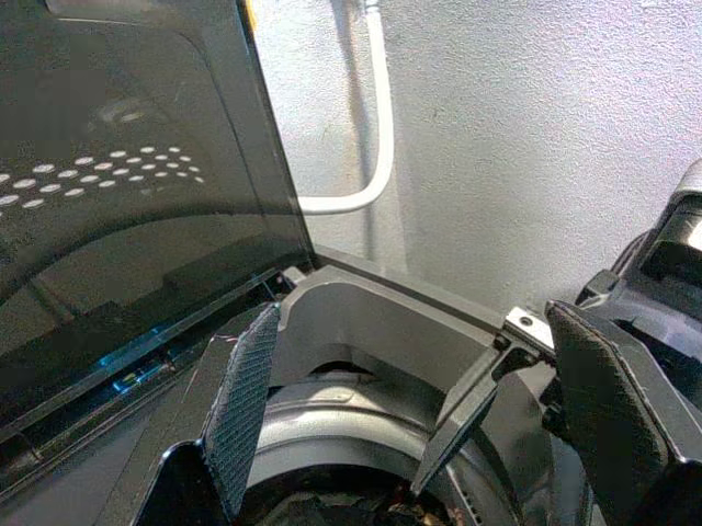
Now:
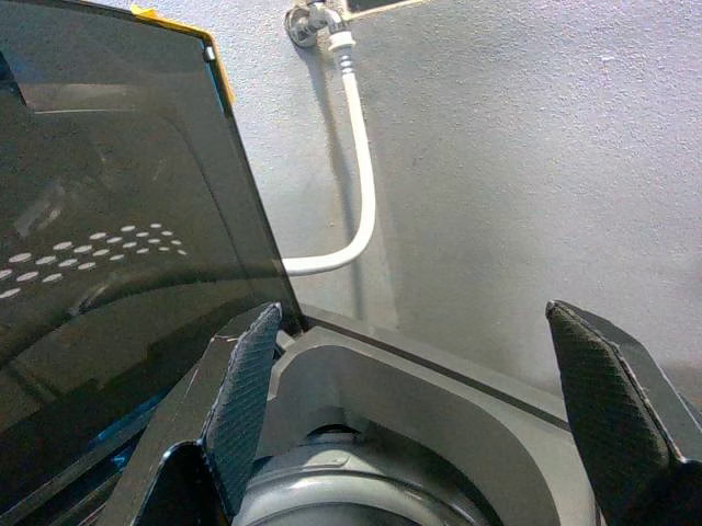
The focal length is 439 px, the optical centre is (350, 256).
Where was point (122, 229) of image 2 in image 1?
[141, 150]
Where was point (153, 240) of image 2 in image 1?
[171, 164]
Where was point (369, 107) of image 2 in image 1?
[392, 54]
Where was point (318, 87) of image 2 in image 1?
[341, 27]
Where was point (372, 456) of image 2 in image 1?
[376, 394]
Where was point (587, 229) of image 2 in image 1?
[607, 189]
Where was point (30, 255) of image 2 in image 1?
[52, 167]
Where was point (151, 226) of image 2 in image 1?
[170, 149]
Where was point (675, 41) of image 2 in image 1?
out of view
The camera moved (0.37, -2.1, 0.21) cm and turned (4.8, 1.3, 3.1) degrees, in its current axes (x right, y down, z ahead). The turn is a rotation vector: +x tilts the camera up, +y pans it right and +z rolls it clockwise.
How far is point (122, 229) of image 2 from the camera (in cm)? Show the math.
Same point in image 1: (141, 150)
Lens distortion: small
Corrected for the turn = (141, 150) rotated by (-4.8, -1.3, -3.1) degrees = (128, 199)
Shift in y = 199 - 229 = -30 px
Pixels from centre = 199 - 256 = -57 px
Depth = (focal length · move down - pixels from centre · move ahead) / shift = (439 · (-2.1) - (-57) · 0.21) / (-30) = (-921.9 - (-11.97)) / (-30) = -909.93 / (-30) = 30.3 cm
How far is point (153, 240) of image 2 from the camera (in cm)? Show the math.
Same point in image 1: (171, 164)
Lens distortion: small
Corrected for the turn = (171, 164) rotated by (-4.8, -1.3, -3.1) degrees = (158, 211)
Shift in y = 211 - 240 = -29 px
Pixels from centre = 211 - 256 = -45 px
Depth = (focal length · move down - pixels from centre · move ahead) / shift = (439 · (-2.1) - (-45) · 0.21) / (-29) = (-921.9 - (-9.45)) / (-29) = -912.45 / (-29) = 31.5 cm
